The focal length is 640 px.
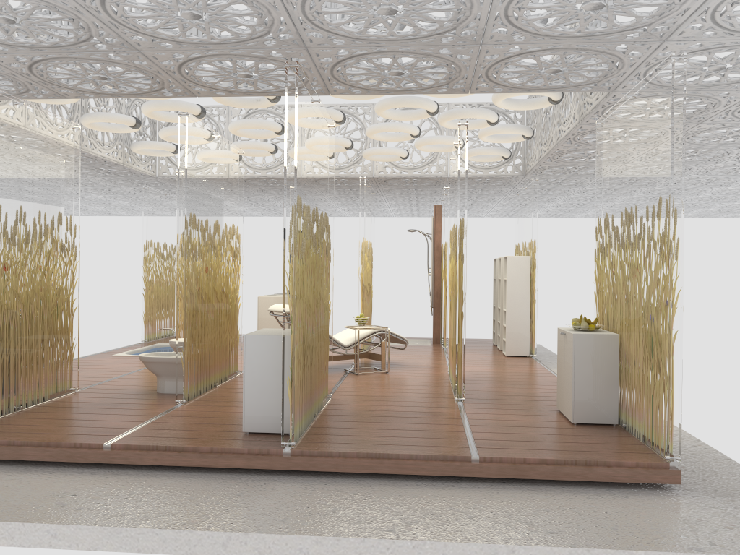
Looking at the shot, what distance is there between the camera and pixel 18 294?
533 centimetres

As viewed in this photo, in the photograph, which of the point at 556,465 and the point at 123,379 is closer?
the point at 556,465

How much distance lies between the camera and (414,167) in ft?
34.7

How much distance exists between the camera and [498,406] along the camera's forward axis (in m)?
5.79

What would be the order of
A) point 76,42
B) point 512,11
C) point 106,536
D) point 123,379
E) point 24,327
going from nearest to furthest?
point 106,536 → point 512,11 → point 76,42 → point 24,327 → point 123,379

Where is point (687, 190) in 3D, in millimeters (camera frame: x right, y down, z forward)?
(5854, -1605, 11813)

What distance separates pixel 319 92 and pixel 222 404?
2920 mm

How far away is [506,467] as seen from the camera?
13.5 feet

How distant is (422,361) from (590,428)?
12.8 feet

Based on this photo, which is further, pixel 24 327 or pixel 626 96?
pixel 24 327

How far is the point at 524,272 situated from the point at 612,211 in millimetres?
4041

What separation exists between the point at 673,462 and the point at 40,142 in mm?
5579

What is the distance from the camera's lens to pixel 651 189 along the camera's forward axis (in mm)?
4411

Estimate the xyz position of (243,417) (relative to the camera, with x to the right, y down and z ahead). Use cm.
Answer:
(-92, 102, 469)

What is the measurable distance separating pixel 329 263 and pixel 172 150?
16.2ft

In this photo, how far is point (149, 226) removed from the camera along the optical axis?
1077cm

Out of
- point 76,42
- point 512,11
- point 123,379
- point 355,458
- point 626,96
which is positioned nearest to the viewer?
point 512,11

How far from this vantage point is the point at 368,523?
11.4 feet

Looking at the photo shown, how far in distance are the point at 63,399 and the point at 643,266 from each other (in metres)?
5.10

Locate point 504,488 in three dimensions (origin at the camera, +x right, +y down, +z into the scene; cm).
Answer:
(85, 134, 405)

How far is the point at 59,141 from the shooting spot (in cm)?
590

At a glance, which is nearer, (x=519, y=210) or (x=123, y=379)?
(x=123, y=379)

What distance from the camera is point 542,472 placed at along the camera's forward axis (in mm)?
4097
